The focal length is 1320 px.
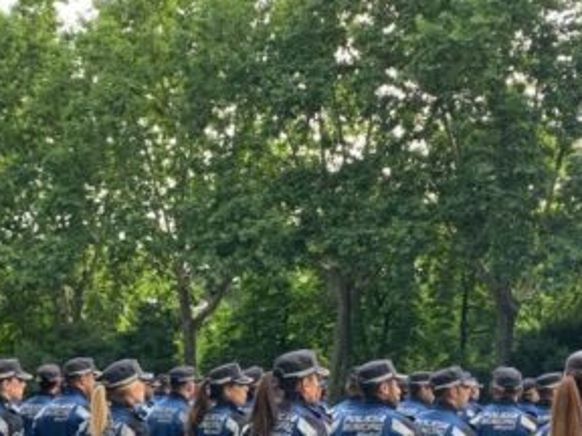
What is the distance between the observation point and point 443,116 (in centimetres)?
3380

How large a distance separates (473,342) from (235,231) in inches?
471

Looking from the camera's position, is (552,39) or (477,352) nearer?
(552,39)

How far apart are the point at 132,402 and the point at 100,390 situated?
288mm

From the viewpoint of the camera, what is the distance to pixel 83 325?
40.9m

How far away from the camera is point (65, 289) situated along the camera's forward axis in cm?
4444

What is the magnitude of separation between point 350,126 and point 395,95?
311cm

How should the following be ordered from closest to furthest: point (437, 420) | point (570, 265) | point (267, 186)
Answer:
1. point (437, 420)
2. point (570, 265)
3. point (267, 186)

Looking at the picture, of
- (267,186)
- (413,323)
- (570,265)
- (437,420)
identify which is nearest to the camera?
(437,420)

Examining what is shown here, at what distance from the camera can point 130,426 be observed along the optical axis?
9993mm

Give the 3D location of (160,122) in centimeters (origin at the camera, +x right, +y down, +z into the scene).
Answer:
(-398, -293, 4016)

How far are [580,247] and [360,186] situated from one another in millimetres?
6770

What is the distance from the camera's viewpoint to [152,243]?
38.4 meters

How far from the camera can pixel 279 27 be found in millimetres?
35023

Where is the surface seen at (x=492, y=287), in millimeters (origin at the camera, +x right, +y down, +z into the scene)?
(5204, 1804, 34449)

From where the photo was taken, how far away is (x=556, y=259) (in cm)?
2941

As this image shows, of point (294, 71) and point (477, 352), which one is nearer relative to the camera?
point (294, 71)

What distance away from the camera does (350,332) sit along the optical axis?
38.4 m

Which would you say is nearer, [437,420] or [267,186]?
[437,420]

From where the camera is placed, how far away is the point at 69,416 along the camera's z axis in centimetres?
1083

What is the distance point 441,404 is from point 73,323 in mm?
30809

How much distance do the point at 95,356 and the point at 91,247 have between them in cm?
423

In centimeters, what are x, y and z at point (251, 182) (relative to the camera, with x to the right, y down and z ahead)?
(-107, -96, 3566)
